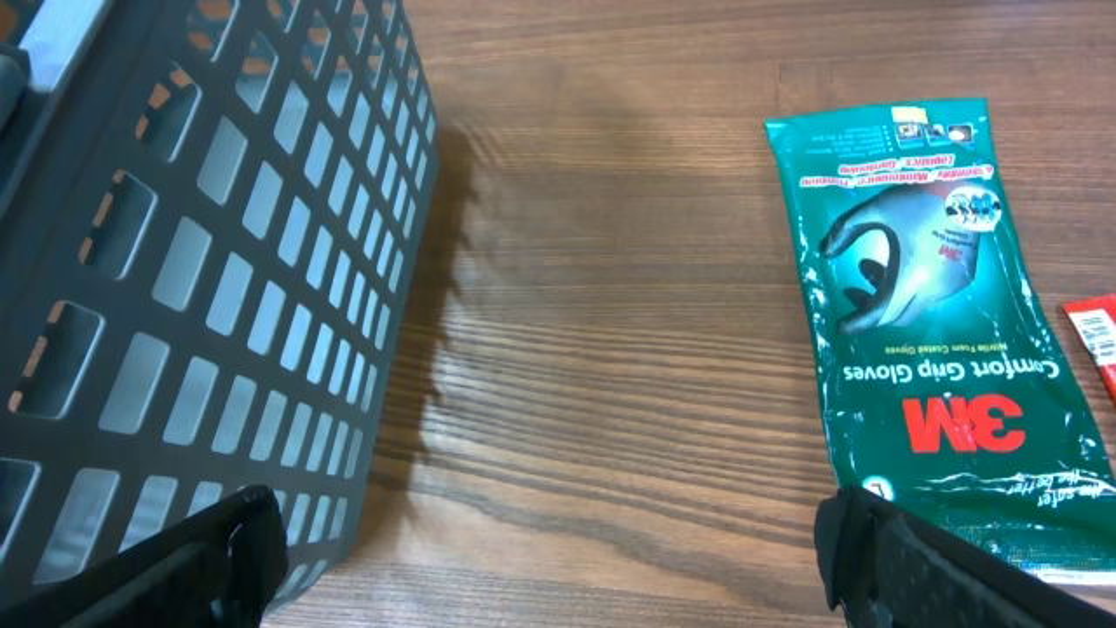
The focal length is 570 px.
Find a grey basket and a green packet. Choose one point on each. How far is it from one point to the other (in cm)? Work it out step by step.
Grey basket: at (218, 159), depth ≈ 17.8 cm
Green packet: at (963, 435), depth ≈ 30.1 cm
Offset in the image plane ≈ 34.4 cm
Depth offset = 30.1 - 17.8 = 12.3 cm
Total distance = √(offset in the image plane² + depth offset²) = √(34.4² + 12.3²) = 36.5 cm
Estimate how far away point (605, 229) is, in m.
0.394
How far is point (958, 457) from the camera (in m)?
0.297
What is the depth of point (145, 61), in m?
0.147
